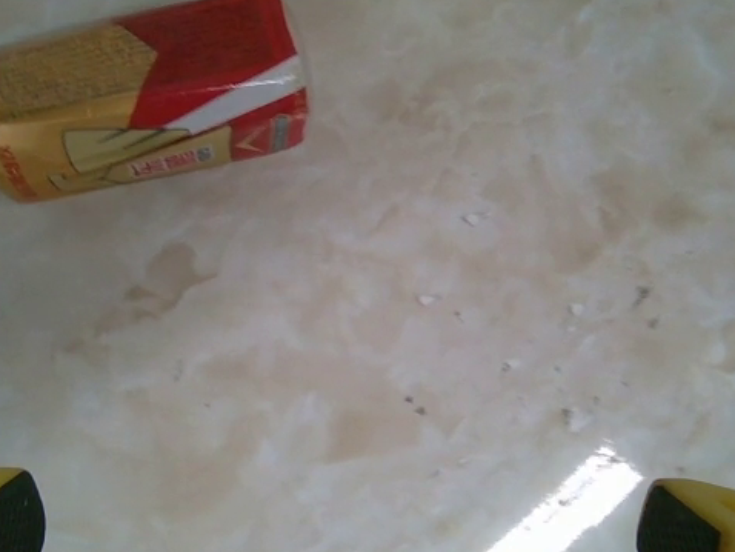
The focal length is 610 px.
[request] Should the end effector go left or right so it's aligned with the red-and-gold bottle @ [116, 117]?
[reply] left
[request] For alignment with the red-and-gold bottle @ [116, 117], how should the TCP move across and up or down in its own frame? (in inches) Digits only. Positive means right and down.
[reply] -3.6, -1.0
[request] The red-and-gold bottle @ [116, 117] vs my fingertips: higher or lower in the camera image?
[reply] higher
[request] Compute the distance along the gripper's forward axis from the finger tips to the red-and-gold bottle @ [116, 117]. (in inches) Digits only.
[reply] 7.0
